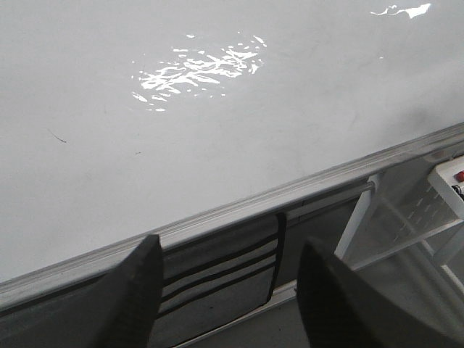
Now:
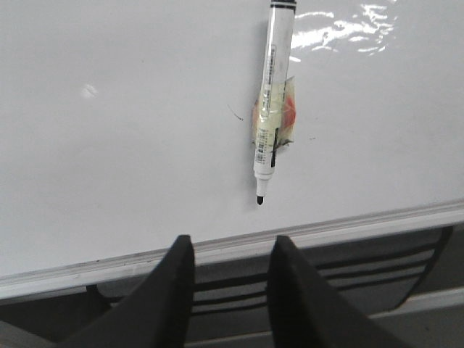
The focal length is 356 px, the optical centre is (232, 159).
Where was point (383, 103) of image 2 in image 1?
[193, 116]
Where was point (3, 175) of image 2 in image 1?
out of view
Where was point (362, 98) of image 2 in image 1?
[176, 114]
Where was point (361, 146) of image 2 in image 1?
[182, 155]
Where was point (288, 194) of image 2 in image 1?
[124, 207]
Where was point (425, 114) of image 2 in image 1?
[229, 123]
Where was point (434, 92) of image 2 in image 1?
[232, 105]
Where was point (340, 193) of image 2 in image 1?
[172, 199]
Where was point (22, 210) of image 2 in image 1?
out of view
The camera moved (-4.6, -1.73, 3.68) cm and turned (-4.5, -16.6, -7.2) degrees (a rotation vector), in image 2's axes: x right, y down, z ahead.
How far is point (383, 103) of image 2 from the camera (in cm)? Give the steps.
In image 1: (193, 116)
Lens distortion: small
With the camera's turn undone = (193, 116) rotated by (4.5, 16.6, 7.2) degrees = (305, 88)
Disparity in x = 305 - 383 = -78 px
Pixels from centre = 305 - 232 = 73 px
Depth = (focal length * move right - pixels from centre * move ahead) / disparity = (356 * (-4.6) - 73 * 3.68) / (-78) = (-1637.6 - 268.64) / (-78) = -1906.24 / (-78) = 24.4 cm
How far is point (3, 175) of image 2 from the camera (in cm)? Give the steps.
In image 1: out of view, so can't triangulate
Estimated depth ≈ 26.8 cm
